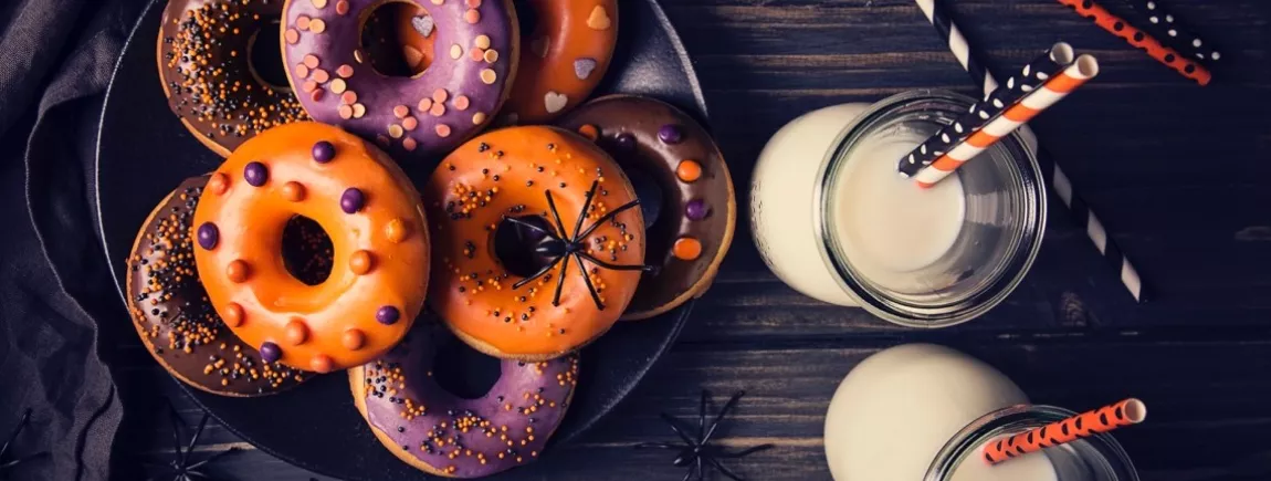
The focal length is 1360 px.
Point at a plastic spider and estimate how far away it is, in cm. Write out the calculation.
Pixel: (573, 246)
Opposite edges: (513, 289), (638, 200)
Size in pixels = √((638 − 513)² + (289 − 200)²) = 153 px
True size ≈ 5.8 cm
Distance from the camera = focal length × true size ÷ size in pixels = 1360 × 5.8 ÷ 153 = 51.6 cm
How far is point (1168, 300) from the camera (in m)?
0.591
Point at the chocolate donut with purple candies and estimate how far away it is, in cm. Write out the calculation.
Pixel: (668, 192)
Opposite edges: (632, 95), (701, 294)
Size in pixels = √((701 − 632)² + (294 − 95)²) = 211 px
True size ≈ 8.3 cm
Distance from the camera = focal length × true size ÷ size in pixels = 1360 × 8.3 ÷ 211 = 53.5 cm
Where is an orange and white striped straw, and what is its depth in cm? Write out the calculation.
Pixel: (1010, 119)
Opposite edges: (917, 184), (1098, 60)
Size in pixels = √((1098 − 917)² + (184 − 60)²) = 219 px
True size ≈ 6.3 cm
Distance from the camera = focal length × true size ÷ size in pixels = 1360 × 6.3 ÷ 219 = 39.1 cm
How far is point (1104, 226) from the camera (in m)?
0.587
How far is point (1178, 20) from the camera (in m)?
0.584
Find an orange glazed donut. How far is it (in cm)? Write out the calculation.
Pixel: (350, 227)
Opposite edges: (254, 137), (371, 359)
Size in pixels = √((371 − 254)² + (359 − 137)²) = 251 px
True size ≈ 9.1 cm
Distance from the camera = focal length × true size ÷ size in pixels = 1360 × 9.1 ÷ 251 = 49.3 cm
